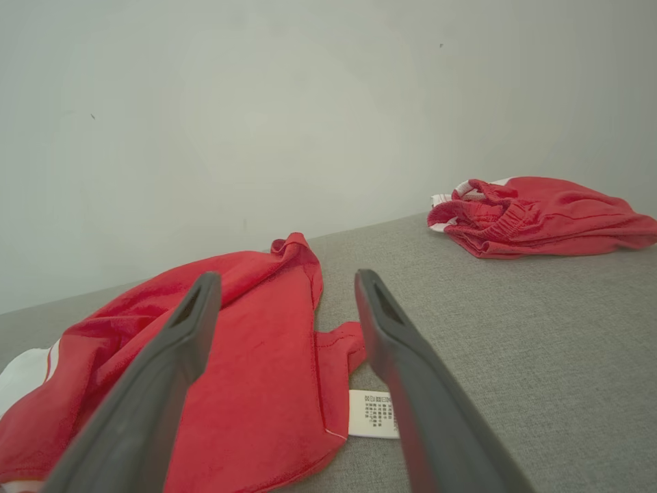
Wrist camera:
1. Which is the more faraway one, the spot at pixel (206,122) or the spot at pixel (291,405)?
the spot at pixel (206,122)
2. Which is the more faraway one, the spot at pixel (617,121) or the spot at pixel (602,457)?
the spot at pixel (617,121)
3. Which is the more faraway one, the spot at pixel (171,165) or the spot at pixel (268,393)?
the spot at pixel (171,165)
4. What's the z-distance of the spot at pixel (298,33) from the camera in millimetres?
531 millimetres
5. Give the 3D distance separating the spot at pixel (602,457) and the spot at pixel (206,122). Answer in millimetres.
610 millimetres
